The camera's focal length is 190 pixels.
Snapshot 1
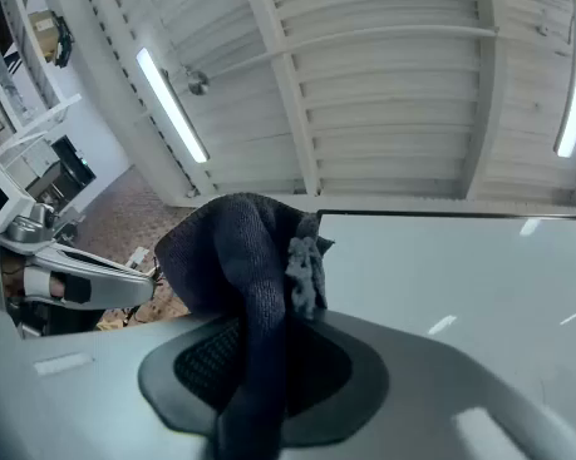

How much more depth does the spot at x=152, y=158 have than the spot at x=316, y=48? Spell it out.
three feet
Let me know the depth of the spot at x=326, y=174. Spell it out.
six feet
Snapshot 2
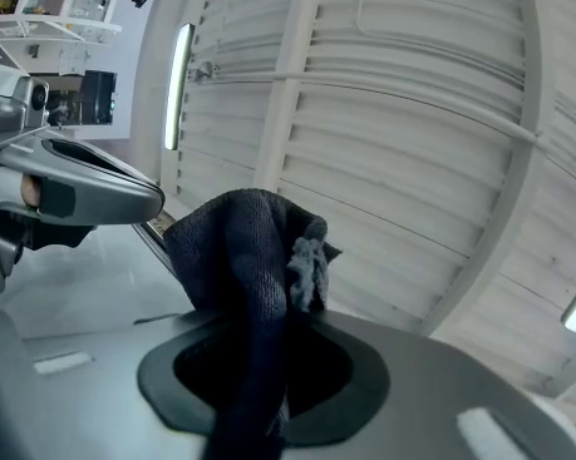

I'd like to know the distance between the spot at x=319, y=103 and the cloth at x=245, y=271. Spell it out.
four feet
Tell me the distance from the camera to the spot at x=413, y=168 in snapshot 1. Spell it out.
five feet
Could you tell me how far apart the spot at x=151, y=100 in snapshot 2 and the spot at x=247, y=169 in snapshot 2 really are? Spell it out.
five feet
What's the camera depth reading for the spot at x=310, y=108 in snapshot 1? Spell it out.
four feet
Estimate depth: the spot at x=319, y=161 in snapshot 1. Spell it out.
five feet
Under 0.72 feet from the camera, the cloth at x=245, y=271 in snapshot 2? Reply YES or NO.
YES
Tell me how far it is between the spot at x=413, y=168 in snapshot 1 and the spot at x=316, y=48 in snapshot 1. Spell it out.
four feet
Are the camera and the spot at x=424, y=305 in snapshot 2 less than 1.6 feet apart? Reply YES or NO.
NO
